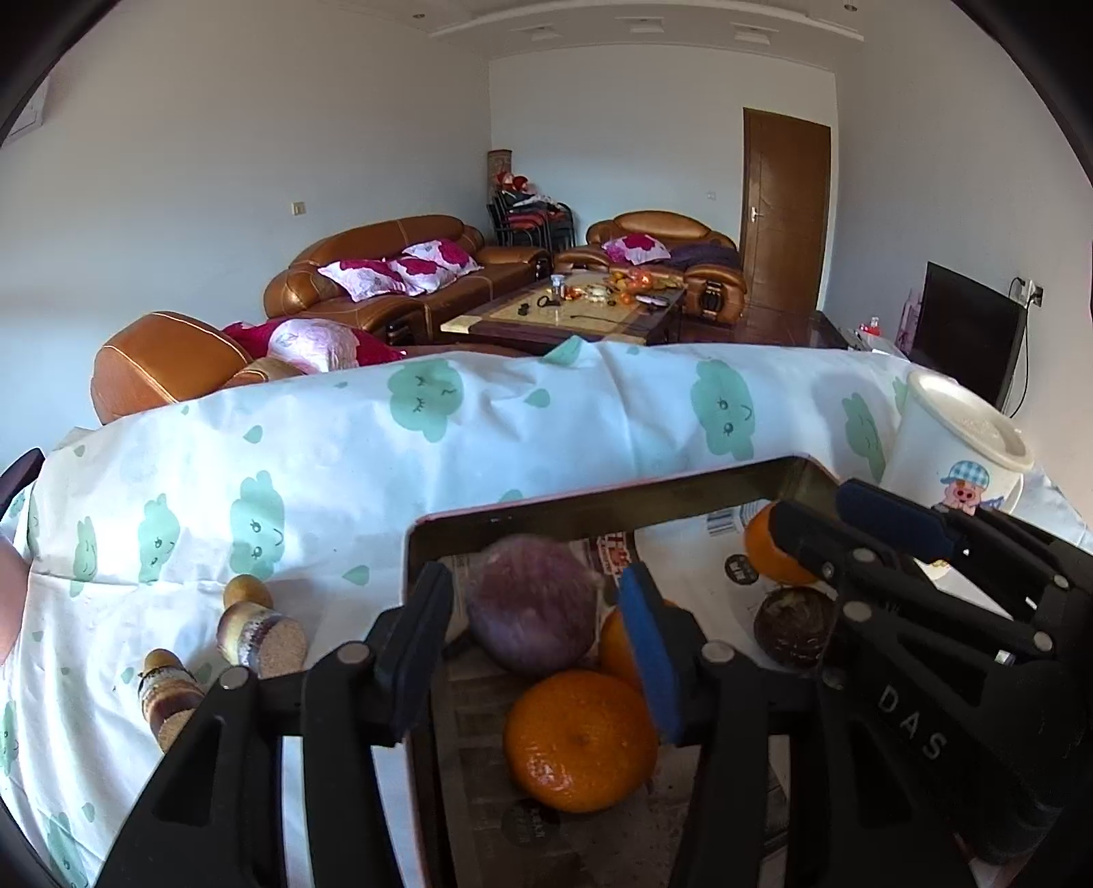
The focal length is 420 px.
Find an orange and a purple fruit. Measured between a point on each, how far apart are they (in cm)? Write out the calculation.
Orange: pixel (578, 732), depth ≈ 9.9 cm
Purple fruit: pixel (533, 599), depth ≈ 12.6 cm
Difference across the image ≈ 3.5 cm
Depth difference = 12.6 - 9.9 = 2.7 cm
Total distance = sqrt(difference across the image^2 + depth difference^2) = sqrt(3.5^2 + 2.7^2) = 4.4 cm
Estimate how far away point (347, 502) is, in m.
0.212
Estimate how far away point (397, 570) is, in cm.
19.5
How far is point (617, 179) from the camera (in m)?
3.334
